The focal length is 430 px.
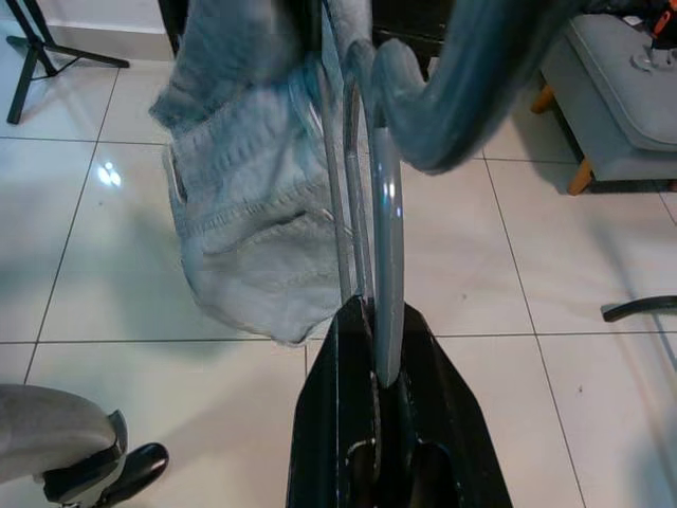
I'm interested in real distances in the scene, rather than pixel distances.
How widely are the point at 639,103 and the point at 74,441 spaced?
1.15m

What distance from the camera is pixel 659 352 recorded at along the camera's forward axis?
0.98m

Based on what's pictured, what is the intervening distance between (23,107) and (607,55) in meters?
1.45

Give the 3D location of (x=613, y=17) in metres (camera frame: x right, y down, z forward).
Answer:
(0.652, -0.545, 1.021)

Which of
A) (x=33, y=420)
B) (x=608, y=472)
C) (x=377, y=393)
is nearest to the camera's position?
(x=377, y=393)

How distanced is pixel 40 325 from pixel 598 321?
121.5 centimetres

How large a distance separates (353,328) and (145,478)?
825 mm

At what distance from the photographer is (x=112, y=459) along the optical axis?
535mm

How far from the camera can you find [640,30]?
1.00 m

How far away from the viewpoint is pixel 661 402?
0.92m

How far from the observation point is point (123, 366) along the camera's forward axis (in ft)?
2.79

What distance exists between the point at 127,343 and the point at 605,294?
3.573ft

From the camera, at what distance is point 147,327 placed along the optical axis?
0.89 metres

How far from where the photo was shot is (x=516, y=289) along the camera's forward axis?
101.9 cm

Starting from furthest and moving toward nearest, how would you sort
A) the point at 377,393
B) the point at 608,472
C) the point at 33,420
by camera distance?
the point at 608,472
the point at 33,420
the point at 377,393

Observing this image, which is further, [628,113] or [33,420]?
[628,113]

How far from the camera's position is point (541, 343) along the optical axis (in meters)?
0.96

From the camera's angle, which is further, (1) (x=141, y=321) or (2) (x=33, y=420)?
(1) (x=141, y=321)

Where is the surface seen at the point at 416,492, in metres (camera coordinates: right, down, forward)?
(0.012, 0.037, 0.064)

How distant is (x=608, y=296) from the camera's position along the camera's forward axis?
103.5cm

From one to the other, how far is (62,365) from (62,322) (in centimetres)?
8.9

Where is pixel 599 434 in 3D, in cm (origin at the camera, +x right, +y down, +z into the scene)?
(53.8, 38.3, 88.3)

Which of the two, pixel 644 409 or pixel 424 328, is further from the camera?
pixel 644 409
